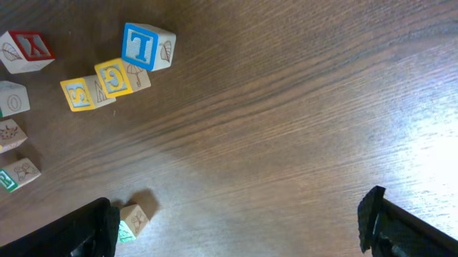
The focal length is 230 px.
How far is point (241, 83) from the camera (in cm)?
20.7
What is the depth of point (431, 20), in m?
0.16
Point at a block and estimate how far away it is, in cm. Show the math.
Position in the image: (148, 41)
Edge pixels: (123, 43), (173, 52)
Span in pixels = sqrt((173 - 123)^2 + (52 - 43)^2) = 51 px
Physical span ≈ 4.1 cm
Depth = focal length * physical span / span in pixels = 230 * 4.1 / 51 = 18.5 cm
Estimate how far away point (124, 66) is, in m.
0.20
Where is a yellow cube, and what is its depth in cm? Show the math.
Position in the image: (123, 78)
Edge pixels: (117, 58), (128, 93)
Span in pixels = sqrt((128 - 117)^2 + (93 - 58)^2) = 37 px
Physical span ≈ 3.0 cm
Depth = focal length * physical span / span in pixels = 230 * 3.0 / 37 = 18.6 cm
